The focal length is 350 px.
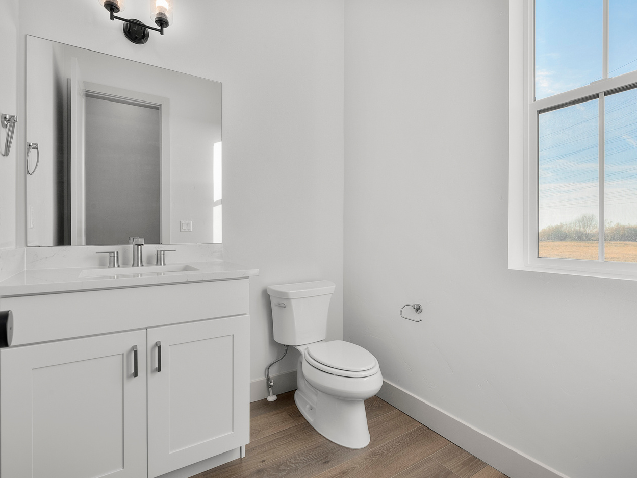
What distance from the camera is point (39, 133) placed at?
1.57 meters

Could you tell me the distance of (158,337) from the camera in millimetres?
1356

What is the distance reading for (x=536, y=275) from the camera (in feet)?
4.56

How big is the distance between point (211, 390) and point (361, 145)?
1663 millimetres

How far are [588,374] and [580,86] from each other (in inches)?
42.5

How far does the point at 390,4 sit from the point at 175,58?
4.15 feet

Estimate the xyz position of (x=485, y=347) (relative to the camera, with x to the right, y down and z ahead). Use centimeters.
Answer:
(75, 48, 157)

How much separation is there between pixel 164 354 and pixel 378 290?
1273 mm

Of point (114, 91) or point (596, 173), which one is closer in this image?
point (596, 173)

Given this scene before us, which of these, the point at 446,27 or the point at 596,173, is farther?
the point at 446,27

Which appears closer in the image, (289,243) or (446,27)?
(446,27)

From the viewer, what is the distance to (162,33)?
1.75m

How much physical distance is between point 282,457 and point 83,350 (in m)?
0.97

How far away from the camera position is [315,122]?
2.35 metres

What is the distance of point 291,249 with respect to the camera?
2.27 meters

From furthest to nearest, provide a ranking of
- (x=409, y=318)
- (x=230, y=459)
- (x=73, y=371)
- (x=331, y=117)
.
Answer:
(x=331, y=117) → (x=409, y=318) → (x=230, y=459) → (x=73, y=371)

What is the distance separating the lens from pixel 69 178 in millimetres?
1641

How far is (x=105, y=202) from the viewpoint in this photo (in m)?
1.71

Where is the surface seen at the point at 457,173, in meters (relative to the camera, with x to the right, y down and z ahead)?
(0.68, -0.32, 1.69)

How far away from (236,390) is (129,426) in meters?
0.41

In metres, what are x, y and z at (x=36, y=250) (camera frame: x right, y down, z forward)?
(-1.23, 0.05, 1.56)

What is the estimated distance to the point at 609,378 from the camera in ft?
3.89

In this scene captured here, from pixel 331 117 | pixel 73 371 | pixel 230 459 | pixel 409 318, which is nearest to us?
pixel 73 371
